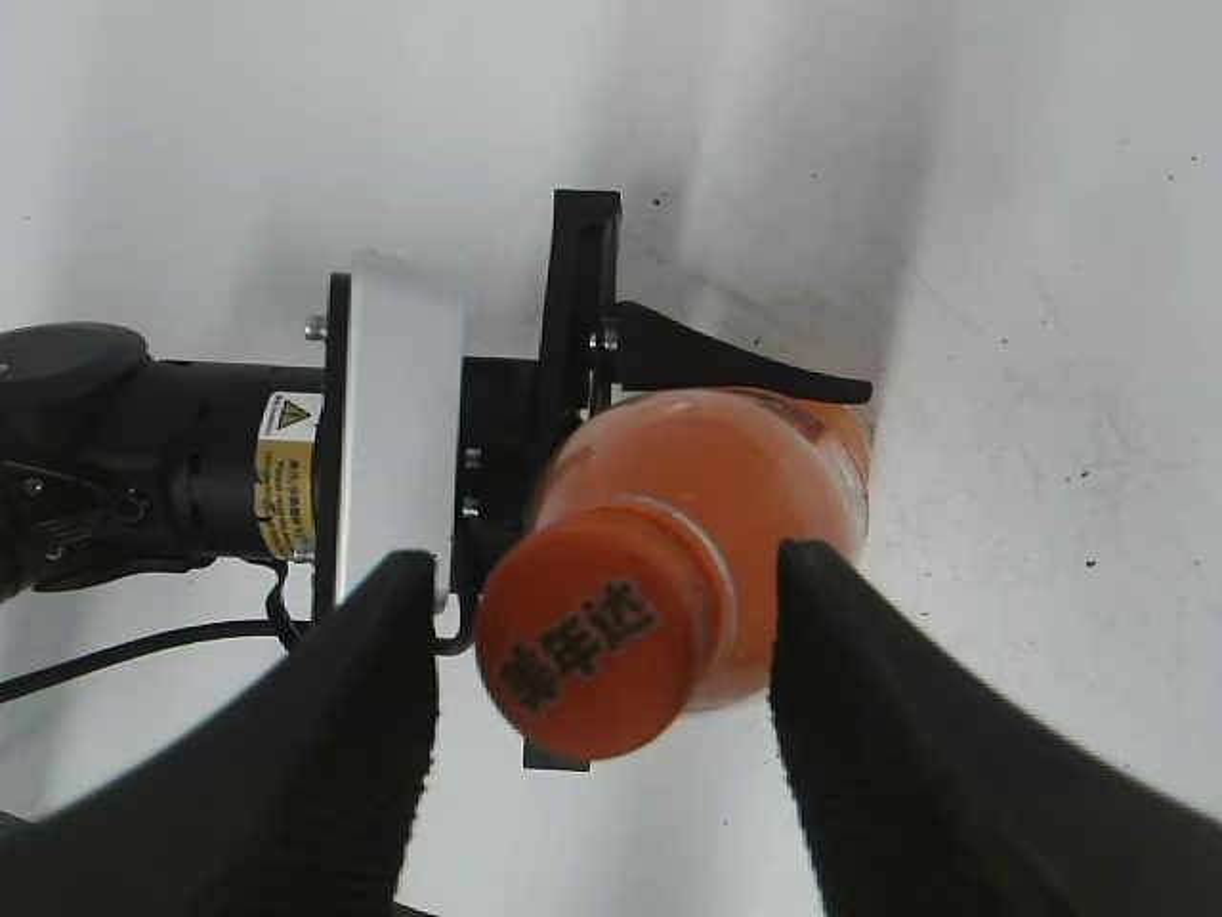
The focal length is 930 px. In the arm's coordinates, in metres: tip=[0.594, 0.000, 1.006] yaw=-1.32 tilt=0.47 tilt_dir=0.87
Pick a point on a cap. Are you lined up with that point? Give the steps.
Cap: pixel (589, 640)
Going straight down, the gripper lands at: (606, 621)
Gap right in the picture ≈ 0.002 m
Gap up in the picture ≈ 0.000 m
Picture right, in the arm's axes = (cos(yaw), sin(yaw)) = (cos(-1.32), sin(-1.32)) = (0.248, -0.969)
Picture up, in the arm's axes = (-sin(yaw), cos(yaw)) = (0.969, 0.248)
Move = gap right × picture right + gap up × picture up = 0.002 × (0.248, -0.969) + 0.000 × (0.969, 0.248) = (0.000, -0.002) m
New position = tip + move = (0.594, 0.000) + (0.000, -0.002) = (0.594, -0.002) m
Length of the move = √(0.000² + (-0.002)²) = 0.002 m
Lined up (within 0.02 m)? 0.002 < 0.02, so yes
